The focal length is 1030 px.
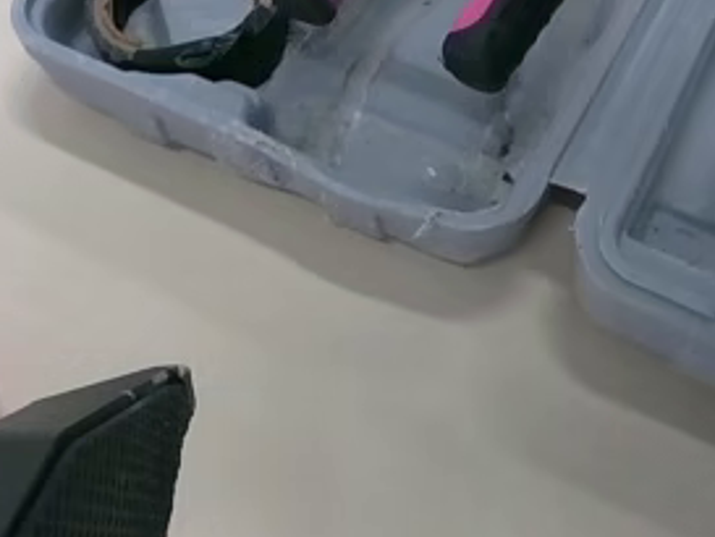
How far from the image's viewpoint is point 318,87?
0.787 ft

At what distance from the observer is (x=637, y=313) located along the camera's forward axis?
197 millimetres

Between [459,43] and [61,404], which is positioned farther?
[459,43]

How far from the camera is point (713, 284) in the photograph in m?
0.197

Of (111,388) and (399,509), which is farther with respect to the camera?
(399,509)

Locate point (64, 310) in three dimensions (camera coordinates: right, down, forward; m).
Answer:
(-0.062, 0.009, 0.228)

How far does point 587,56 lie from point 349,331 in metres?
0.084

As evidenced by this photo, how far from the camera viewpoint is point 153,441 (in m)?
0.093

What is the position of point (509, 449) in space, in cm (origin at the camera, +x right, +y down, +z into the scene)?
(3.0, 3.7, 20.7)

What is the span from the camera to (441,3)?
0.250m

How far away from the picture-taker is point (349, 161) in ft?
0.756

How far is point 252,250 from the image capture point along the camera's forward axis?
0.760ft

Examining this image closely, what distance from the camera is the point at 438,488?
0.204 meters

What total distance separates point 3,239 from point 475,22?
116mm

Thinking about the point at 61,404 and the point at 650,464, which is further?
the point at 650,464

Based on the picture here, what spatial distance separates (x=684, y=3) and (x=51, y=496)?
210 mm

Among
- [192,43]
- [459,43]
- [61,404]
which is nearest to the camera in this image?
[61,404]

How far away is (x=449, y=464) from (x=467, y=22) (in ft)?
0.281

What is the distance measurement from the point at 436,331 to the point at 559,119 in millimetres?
54

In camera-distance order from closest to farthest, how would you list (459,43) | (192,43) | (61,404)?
(61,404) → (459,43) → (192,43)

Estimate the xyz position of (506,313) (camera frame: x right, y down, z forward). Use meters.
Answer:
(0.031, 0.010, 0.220)

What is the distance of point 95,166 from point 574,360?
0.117 meters

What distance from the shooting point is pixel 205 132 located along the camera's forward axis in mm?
231
